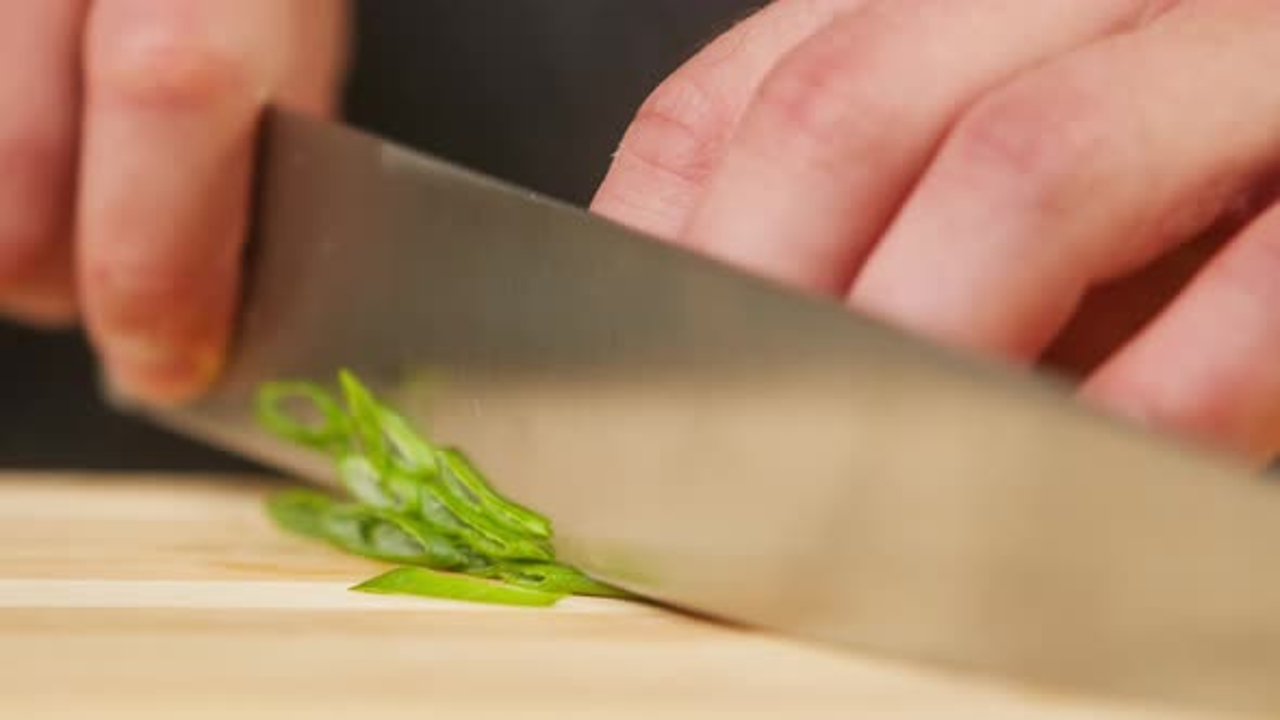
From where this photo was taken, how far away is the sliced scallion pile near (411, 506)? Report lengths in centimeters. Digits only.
25.4
